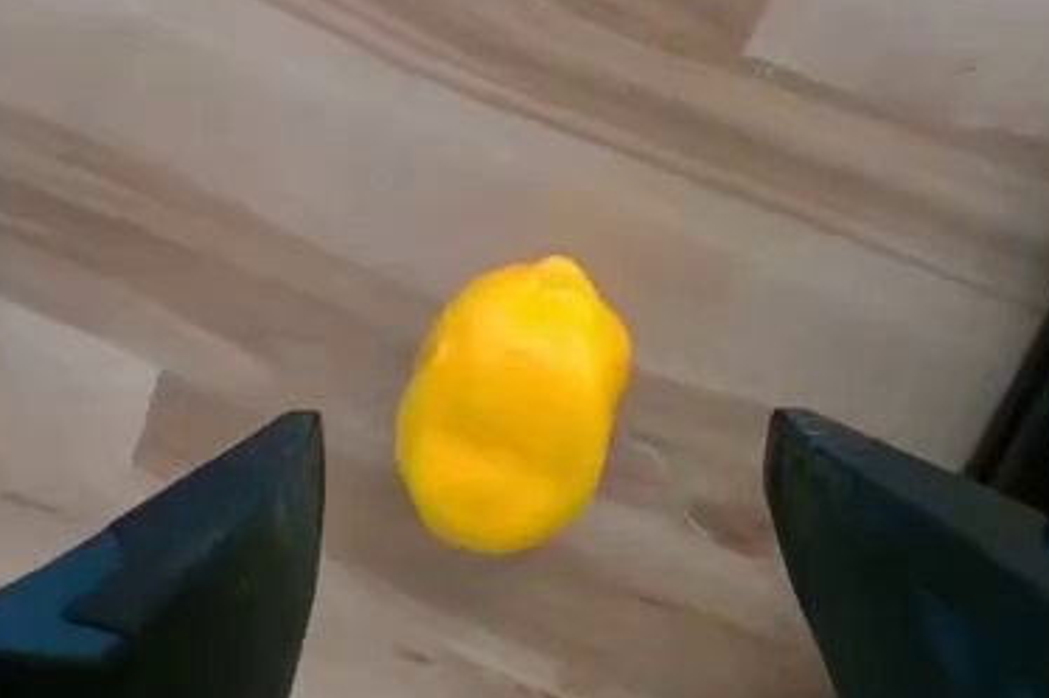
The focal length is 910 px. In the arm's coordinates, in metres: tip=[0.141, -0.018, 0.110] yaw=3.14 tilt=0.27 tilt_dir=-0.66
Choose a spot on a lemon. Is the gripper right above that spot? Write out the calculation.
Lemon: pixel (517, 405)
Going straight down, the gripper lands at: (624, 273)
Gap right in the image ≈ -0.018 m
Gap up in the image ≈ -0.019 m
Image right, in the arm's axes = (cos(yaw), sin(yaw)) = (cos(3.14), sin(3.14)) = (-1.000, 0.002)
Image up, in the arm's axes = (-sin(yaw), cos(yaw)) = (-0.002, -1.000)
Move = gap right * image right + gap up * image up = -0.018 * (-1.000, 0.002) + (-0.019) * (-0.002, -1.000) = (0.018, 0.019) m
New position = tip + move = (0.141, -0.018) + (0.018, 0.019) = (0.159, 0.001) m
Length of the move = sqrt(0.018^2 + 0.019^2) = 0.026 m
Lined up (within 0.02 m)? 0.026 >= 0.02, so no
